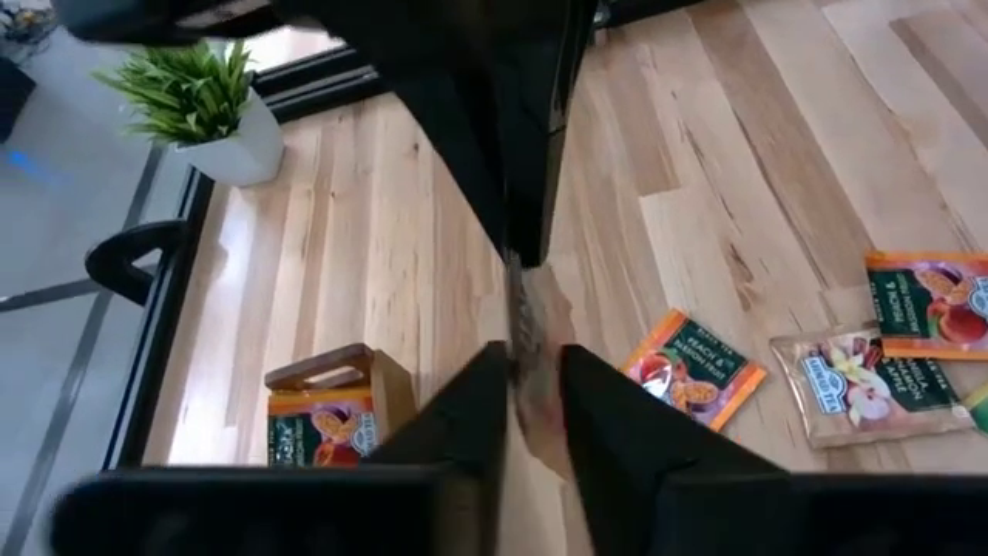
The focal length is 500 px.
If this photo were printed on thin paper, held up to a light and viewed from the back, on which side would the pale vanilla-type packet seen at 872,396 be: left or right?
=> Left.
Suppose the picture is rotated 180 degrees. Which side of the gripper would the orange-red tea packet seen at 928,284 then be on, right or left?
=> Left.
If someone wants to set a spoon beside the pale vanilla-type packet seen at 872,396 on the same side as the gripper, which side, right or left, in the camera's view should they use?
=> Left.
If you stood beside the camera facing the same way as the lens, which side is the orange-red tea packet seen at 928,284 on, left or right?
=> Right.
